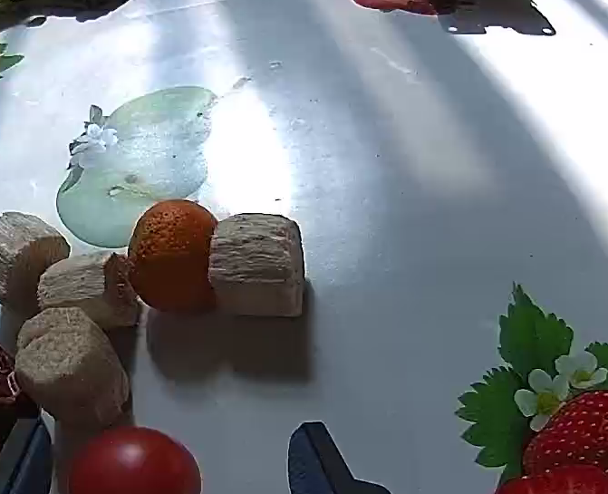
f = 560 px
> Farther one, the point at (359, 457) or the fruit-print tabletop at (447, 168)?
The fruit-print tabletop at (447, 168).
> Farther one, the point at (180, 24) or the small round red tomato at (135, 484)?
The point at (180, 24).
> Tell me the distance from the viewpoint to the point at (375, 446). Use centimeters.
Approx. 13.5 cm.
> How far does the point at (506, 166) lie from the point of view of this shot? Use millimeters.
Approx. 190 mm.
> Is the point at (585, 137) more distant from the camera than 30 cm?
No.
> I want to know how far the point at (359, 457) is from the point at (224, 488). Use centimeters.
Approx. 3.5 cm.
